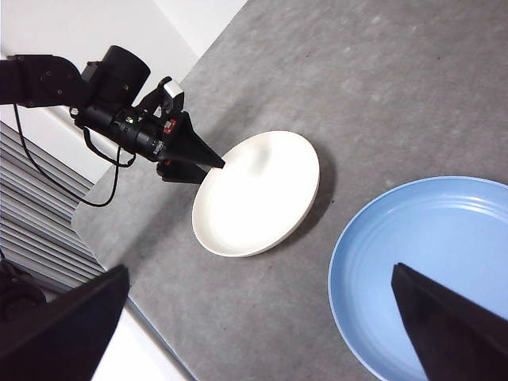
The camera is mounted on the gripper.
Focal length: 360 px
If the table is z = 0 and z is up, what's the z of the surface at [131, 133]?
about 16.8 cm
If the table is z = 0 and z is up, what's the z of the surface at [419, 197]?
about 1.5 cm
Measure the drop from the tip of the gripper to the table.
about 24.4 cm
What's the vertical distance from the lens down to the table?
about 34.4 cm
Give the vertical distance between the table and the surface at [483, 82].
about 0.0 cm
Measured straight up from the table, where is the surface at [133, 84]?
about 19.3 cm
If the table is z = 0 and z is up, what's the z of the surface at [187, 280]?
about 0.0 cm
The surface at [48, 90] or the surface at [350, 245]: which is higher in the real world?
the surface at [48, 90]
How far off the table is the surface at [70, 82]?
about 24.2 cm
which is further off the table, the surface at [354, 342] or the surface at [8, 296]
the surface at [8, 296]
